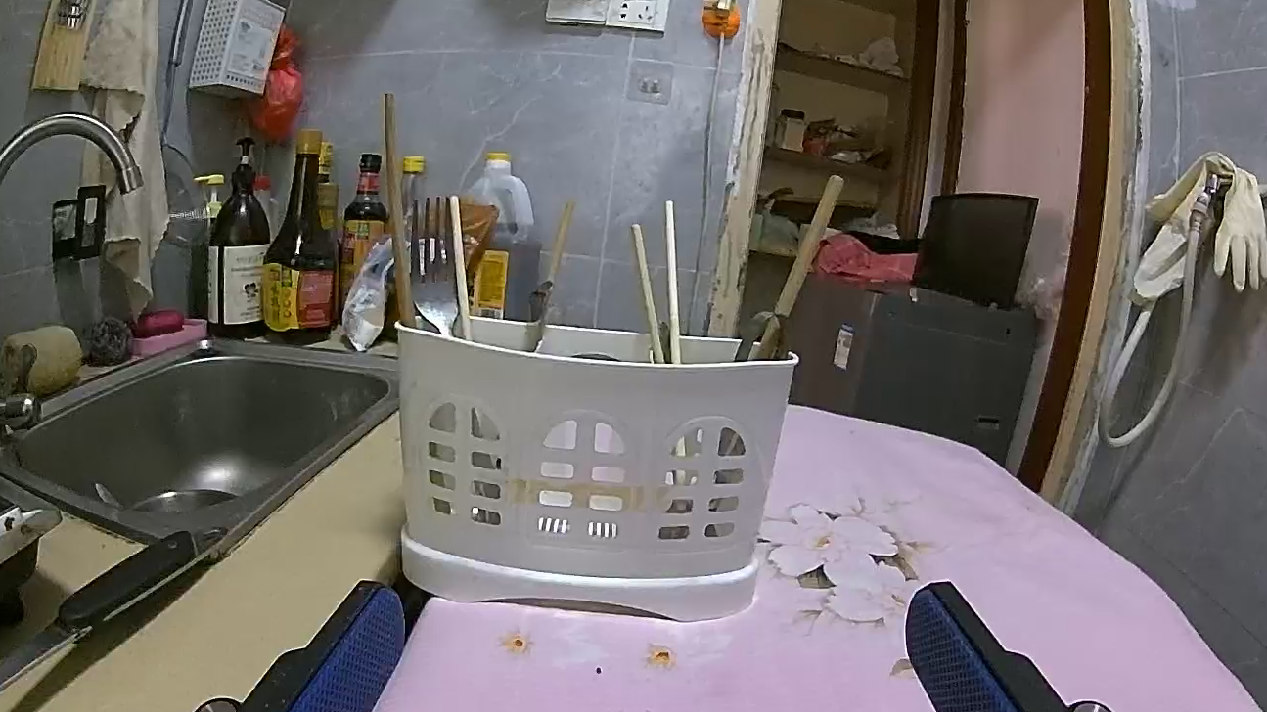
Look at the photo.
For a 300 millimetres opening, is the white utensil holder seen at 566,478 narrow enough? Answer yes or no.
Yes.
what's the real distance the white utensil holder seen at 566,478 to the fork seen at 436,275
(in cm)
12.4
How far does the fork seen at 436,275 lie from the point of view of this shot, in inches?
11.1
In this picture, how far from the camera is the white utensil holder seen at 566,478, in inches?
10.1
